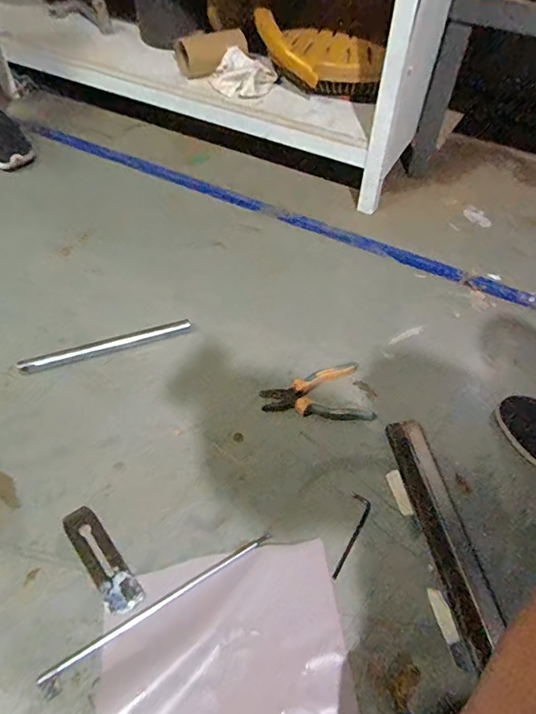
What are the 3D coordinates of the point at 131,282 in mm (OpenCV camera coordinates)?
(-288, -155, 994)

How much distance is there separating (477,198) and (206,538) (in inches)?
40.78

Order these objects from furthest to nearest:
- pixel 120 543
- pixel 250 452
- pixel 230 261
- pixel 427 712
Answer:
pixel 230 261 > pixel 250 452 > pixel 120 543 > pixel 427 712

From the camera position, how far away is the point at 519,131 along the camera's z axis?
3.996ft

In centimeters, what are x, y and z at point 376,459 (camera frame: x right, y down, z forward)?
(17.2, 16.1, 73.6)

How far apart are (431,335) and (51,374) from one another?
0.69 meters

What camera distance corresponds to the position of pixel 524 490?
0.68 metres

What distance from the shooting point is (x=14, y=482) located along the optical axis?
2.323 feet

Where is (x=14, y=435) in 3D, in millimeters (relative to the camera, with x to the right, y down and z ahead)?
(-406, 126, 755)

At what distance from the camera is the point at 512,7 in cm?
91.8

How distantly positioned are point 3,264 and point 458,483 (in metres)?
0.97

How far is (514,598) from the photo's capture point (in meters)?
0.59

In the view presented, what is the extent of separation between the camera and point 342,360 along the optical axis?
2.815ft

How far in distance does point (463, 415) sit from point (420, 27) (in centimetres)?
80.4

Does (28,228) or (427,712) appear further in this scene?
(28,228)

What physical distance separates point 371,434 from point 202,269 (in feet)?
1.67

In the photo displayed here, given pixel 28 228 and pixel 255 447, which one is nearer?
pixel 255 447

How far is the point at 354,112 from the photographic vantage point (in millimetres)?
1092

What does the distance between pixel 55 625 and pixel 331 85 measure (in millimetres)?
1156

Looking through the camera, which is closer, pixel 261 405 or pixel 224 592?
pixel 224 592

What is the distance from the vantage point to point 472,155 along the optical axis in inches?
50.47

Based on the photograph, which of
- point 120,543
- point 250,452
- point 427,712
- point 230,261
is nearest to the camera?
point 427,712

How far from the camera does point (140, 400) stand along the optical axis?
791mm
